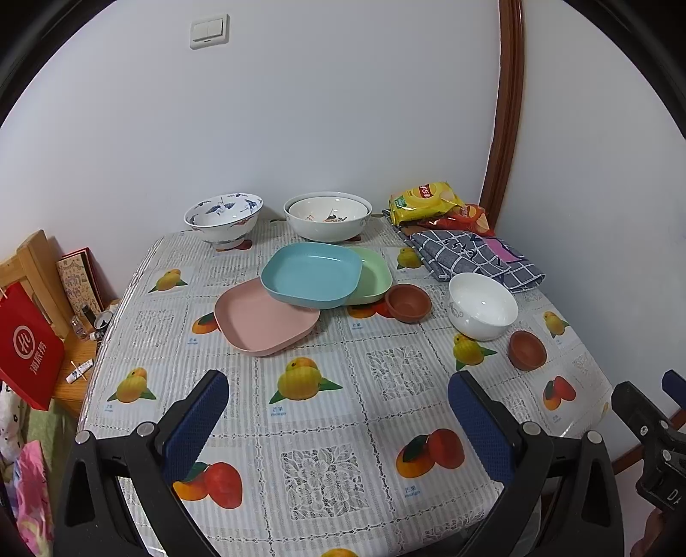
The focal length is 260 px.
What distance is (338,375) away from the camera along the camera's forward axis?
0.323 m

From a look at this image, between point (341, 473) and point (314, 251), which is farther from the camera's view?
point (314, 251)

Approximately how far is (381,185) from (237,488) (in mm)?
714

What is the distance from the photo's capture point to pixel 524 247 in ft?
2.110

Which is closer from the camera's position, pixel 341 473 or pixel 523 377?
pixel 341 473

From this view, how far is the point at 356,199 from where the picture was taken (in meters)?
0.613

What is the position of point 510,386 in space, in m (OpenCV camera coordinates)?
(0.246, 0.127, 0.305)

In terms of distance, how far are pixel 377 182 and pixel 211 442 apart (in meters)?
0.677

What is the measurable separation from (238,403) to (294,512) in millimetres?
142

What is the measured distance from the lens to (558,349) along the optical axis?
35.3 cm

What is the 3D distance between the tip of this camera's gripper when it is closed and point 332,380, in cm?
19.8

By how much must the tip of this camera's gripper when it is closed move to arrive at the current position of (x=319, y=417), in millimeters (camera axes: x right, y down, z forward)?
(-23, 99, 146)

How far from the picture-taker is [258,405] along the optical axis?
0.924 ft

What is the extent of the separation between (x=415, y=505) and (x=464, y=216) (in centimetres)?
62.6

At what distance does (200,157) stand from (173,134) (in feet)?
0.327

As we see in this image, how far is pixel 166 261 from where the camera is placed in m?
0.494

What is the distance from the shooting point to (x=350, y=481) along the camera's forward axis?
0.222 m

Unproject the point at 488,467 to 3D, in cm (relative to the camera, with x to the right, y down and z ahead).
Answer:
(5.1, 5.8, 6.6)

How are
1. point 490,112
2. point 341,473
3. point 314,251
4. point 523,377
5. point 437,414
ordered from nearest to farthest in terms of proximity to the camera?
1. point 341,473
2. point 437,414
3. point 523,377
4. point 314,251
5. point 490,112

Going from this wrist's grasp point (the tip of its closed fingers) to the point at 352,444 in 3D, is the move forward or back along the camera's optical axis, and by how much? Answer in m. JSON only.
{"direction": "forward", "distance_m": 0.124}

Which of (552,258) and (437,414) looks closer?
(437,414)

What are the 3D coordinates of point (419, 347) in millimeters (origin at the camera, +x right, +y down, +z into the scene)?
(114, 70, 361)

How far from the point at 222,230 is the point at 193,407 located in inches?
18.05

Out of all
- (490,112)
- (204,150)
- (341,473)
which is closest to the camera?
(341,473)

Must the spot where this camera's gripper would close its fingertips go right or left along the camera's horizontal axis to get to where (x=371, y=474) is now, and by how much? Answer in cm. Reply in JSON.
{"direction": "right", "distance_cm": 3.3}

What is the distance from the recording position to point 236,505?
0.620 ft

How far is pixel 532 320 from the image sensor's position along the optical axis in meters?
0.411
